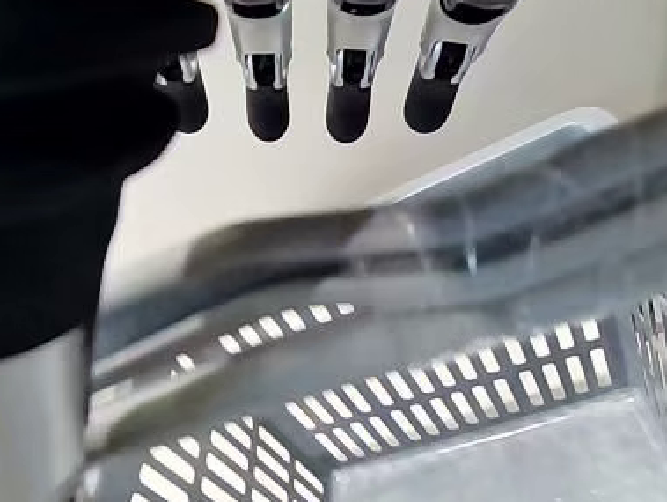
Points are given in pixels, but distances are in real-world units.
### How far would I have to move to get from point 81,231 to point 630,184 in a straight line?
11.8 cm

### How far would I have to move to get from point 442,377 to point 470,34 in a straight line?
28.1 cm

### How far would I have to move to get from point 530,282 to point 153,78 in a straight line?
10.8 cm

### Which sits closer to the camera, point 630,184 or point 30,416, in this frame?
point 30,416

